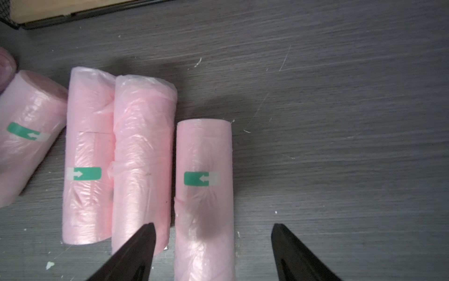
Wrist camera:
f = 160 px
Is the label located at (195, 179) to the gripper's left or to its right? left
Does the extended centerline of the gripper come within 1 centimeter of the pale pink roll located at (204, 254)? no
Looking at this wrist-camera photo, should the end effector go up or down to be pointed right at the label located at (195, 179)? up
